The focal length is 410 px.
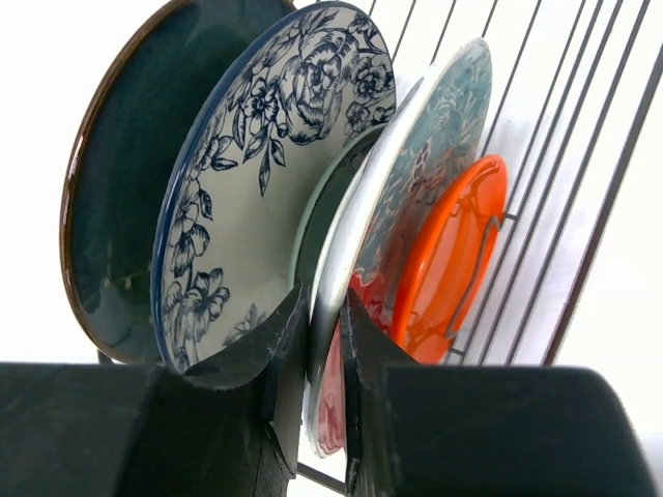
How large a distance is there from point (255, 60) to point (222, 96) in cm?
2.0

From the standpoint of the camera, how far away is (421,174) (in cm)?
20.6

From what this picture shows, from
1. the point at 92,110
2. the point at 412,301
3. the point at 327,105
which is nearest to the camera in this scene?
the point at 92,110

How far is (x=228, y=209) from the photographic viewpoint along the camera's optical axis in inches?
7.09

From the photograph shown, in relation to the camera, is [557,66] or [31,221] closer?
[557,66]

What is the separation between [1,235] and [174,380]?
18.88 inches

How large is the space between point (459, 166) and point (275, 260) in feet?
0.398

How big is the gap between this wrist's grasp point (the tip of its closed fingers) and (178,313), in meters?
0.064

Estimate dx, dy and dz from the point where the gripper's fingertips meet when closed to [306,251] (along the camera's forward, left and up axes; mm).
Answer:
(68, 13, 16)

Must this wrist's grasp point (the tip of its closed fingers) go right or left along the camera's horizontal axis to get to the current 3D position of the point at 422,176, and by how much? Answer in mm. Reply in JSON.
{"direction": "right", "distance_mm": 47}

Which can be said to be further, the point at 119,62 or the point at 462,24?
the point at 462,24

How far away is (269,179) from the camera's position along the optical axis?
20.0 centimetres

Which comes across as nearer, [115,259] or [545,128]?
[115,259]

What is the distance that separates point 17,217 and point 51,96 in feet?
0.400

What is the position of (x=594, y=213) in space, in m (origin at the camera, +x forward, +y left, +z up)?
(0.308, -0.194, 0.024)

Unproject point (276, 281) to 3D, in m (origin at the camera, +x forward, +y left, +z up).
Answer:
(0.232, 0.037, -0.020)

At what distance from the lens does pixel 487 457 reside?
3.0 cm

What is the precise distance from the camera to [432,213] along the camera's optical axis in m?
0.200

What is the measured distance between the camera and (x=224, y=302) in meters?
0.200

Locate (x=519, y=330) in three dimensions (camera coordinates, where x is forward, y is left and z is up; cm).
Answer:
(31.3, -13.8, -6.6)

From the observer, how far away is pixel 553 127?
0.313 m

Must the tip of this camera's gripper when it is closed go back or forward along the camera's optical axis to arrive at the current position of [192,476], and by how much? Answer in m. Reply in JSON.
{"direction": "back", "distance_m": 0.114}

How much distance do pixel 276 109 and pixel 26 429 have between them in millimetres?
172

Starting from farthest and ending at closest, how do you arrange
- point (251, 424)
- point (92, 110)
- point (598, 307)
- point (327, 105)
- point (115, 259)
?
point (598, 307) > point (327, 105) > point (115, 259) > point (92, 110) > point (251, 424)

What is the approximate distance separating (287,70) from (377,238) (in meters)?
0.086

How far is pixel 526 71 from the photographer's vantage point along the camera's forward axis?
0.318m

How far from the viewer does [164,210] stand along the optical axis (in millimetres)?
143
